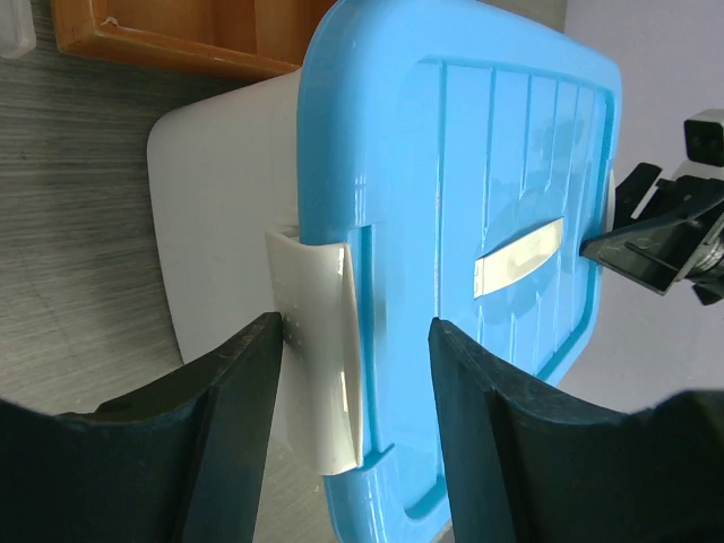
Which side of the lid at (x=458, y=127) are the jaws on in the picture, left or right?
left
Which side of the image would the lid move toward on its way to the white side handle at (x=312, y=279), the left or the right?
left
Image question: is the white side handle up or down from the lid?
down
